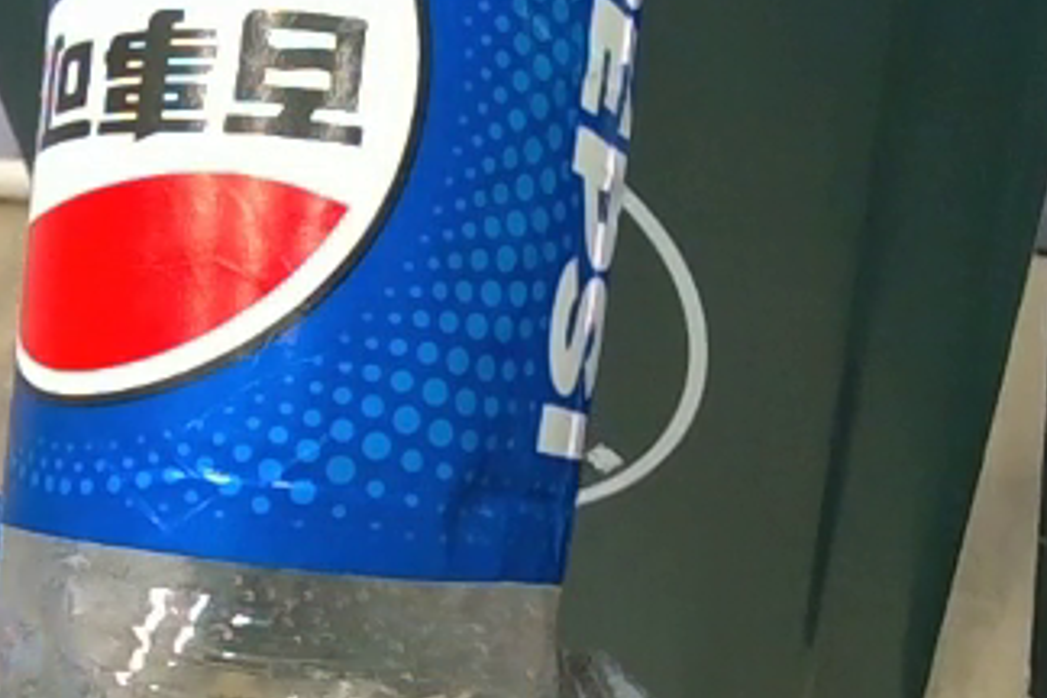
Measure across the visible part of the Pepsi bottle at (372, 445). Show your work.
Physical size ≈ 4.9 cm
Endpoints: (15, 407), (578, 468)
Size in pixels = √((578 - 15)² + (468 - 407)²) = 566 px
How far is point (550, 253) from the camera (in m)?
0.119
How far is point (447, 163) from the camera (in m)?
0.112
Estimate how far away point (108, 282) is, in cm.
11.4
